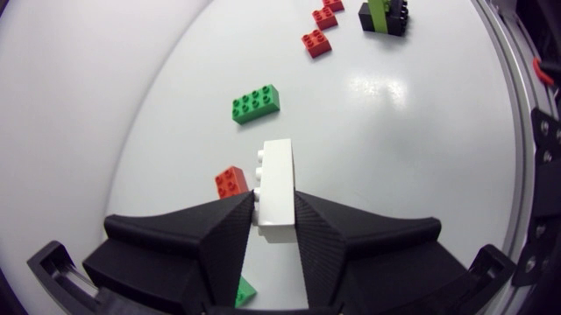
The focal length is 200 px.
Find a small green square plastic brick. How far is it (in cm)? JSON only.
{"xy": [258, 103], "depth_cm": 24.4}
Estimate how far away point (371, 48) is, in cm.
21.1
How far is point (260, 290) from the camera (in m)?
0.17
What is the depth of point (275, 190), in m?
0.13
